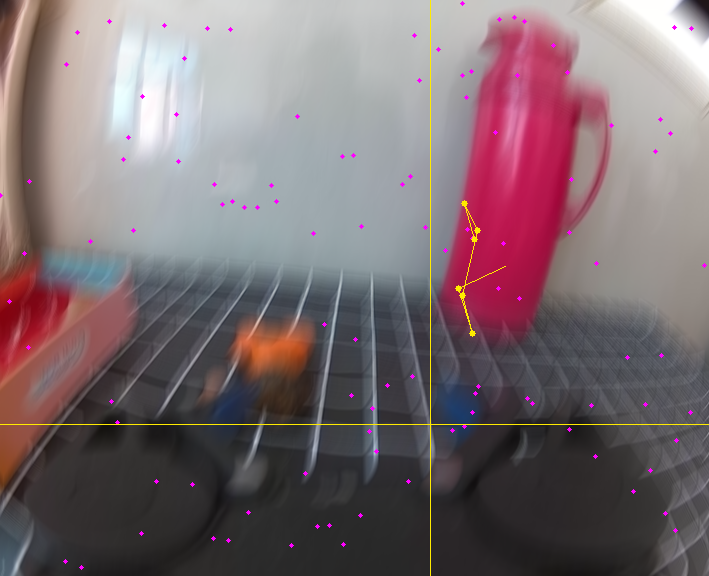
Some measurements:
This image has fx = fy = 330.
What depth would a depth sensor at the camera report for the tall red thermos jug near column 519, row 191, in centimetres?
From the lens, the tall red thermos jug near column 519, row 191 is about 30.7 cm away.
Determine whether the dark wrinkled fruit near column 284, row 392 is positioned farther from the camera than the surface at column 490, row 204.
No
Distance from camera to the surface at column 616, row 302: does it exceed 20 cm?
Yes
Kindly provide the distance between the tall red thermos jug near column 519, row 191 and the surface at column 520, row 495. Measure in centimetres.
The distance of the tall red thermos jug near column 519, row 191 from the surface at column 520, row 495 is about 34.0 cm.
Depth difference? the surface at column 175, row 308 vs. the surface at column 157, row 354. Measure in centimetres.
From the camera, the surface at column 175, row 308 is more distant than the surface at column 157, row 354 by 7.6 cm.
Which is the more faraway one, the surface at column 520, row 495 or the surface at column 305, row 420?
Between the surface at column 305, row 420 and the surface at column 520, row 495, the one that lies farther from the camera is the surface at column 305, row 420.
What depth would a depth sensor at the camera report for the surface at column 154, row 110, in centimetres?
The distance from the camera to the surface at column 154, row 110 is 36.9 cm.
